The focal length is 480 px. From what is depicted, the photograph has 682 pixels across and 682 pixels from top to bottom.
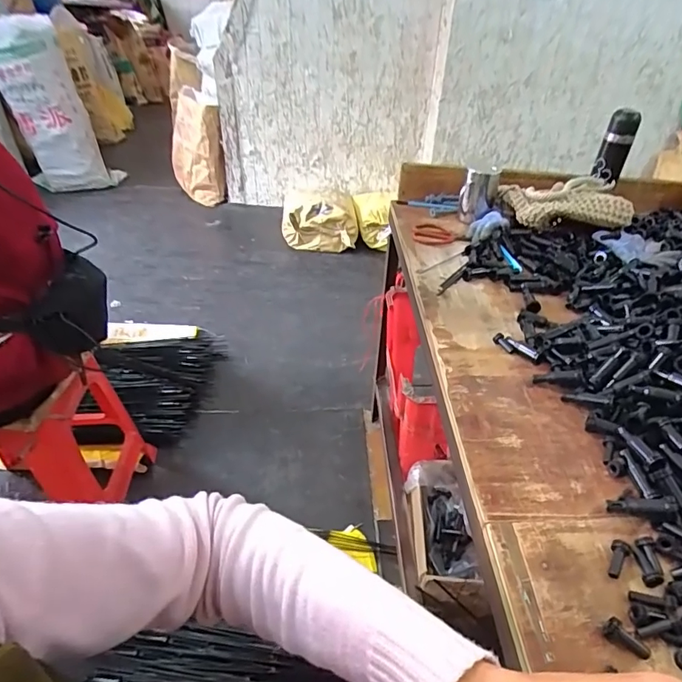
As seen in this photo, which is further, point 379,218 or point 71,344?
point 379,218

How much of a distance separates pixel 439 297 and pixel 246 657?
2.564ft

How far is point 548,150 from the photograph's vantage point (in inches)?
92.91

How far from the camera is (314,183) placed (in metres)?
2.739

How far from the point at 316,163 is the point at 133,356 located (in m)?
1.509

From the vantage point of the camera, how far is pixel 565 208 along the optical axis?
0.931 metres

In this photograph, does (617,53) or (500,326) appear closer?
(500,326)

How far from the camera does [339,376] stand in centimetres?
170.7

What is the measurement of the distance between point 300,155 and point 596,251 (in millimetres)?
2045

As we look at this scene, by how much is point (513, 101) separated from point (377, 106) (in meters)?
0.665

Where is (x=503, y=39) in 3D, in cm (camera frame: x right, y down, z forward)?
(71.5, -130.6, 214.1)

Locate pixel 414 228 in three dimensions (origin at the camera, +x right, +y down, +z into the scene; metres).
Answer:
(0.161, -0.242, 1.045)

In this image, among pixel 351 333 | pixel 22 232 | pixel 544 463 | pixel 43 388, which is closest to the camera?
pixel 544 463

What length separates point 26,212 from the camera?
0.806 metres

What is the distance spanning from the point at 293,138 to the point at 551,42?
4.229ft

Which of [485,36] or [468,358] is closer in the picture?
[468,358]

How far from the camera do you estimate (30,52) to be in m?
2.229

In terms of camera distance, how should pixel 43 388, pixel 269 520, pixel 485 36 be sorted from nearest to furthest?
1. pixel 269 520
2. pixel 43 388
3. pixel 485 36

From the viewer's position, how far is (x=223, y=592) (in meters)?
0.332

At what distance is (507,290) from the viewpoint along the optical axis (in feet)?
2.825

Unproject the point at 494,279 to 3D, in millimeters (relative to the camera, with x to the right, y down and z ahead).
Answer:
(288, -113, 883)

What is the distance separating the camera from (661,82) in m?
2.192

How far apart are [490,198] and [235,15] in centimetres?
203.7
